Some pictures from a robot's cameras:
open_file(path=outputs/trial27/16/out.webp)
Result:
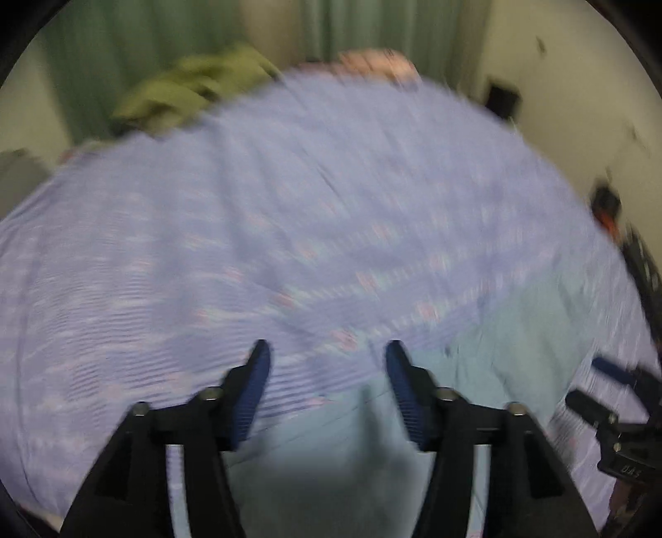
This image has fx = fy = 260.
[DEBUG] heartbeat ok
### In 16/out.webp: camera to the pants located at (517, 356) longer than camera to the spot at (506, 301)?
no

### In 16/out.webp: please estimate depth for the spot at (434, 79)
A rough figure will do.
~58 inches

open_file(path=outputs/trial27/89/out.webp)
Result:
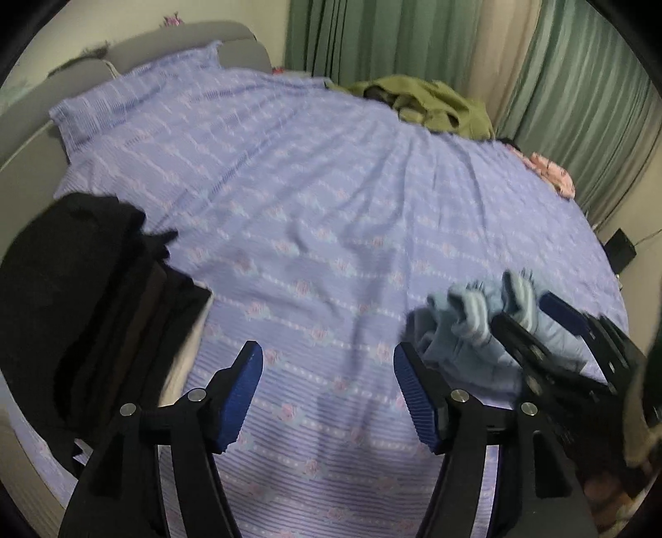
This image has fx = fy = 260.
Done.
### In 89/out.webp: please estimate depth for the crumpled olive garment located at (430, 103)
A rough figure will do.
~30 inches

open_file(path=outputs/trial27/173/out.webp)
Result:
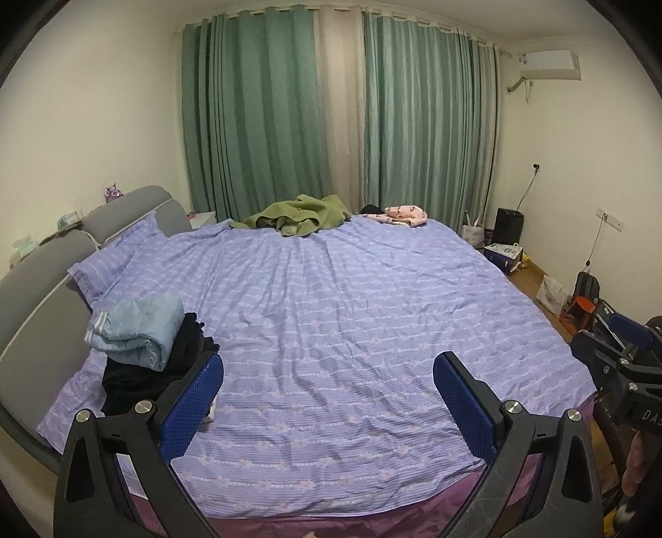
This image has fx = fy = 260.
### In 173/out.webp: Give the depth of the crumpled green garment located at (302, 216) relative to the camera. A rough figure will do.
~60 inches

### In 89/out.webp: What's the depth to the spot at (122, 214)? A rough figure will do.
~6 inches

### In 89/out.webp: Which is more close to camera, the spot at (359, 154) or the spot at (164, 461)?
the spot at (164, 461)

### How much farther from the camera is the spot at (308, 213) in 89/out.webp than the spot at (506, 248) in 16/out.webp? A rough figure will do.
4 inches

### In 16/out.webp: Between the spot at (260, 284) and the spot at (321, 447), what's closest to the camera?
the spot at (321, 447)

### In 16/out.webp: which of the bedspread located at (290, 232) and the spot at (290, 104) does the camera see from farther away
the spot at (290, 104)

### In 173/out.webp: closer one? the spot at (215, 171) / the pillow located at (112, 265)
the pillow located at (112, 265)

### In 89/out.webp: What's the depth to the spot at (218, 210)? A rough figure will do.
~15 inches

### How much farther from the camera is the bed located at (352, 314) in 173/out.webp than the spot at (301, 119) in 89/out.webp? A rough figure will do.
8 inches

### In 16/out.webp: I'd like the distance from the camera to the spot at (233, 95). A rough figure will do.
~23 inches

